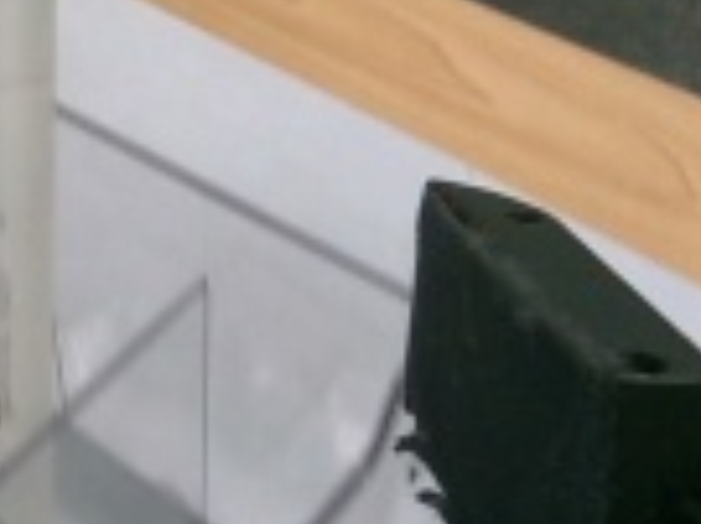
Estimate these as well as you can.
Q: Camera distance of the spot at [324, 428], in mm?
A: 201 mm.
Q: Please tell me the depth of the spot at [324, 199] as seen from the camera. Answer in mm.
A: 329 mm.
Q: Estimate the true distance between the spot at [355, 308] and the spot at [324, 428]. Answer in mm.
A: 34 mm.
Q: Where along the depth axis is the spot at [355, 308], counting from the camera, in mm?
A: 175 mm.
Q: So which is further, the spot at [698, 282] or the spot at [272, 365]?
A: The spot at [698, 282].
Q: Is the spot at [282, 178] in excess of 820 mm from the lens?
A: No.
